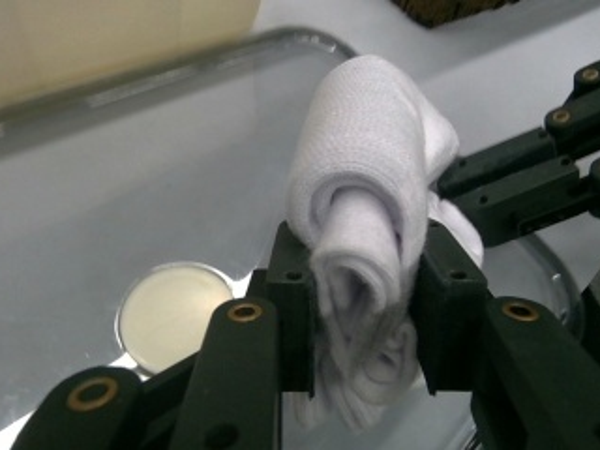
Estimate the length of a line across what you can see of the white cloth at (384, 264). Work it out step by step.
True size ≈ 7.8 cm
Edges: (378, 58), (389, 401)
Apparent size = √((389 − 378)² + (401 − 58)²) = 343 px
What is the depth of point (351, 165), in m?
0.082
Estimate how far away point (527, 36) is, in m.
0.295
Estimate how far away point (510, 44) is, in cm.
28.2
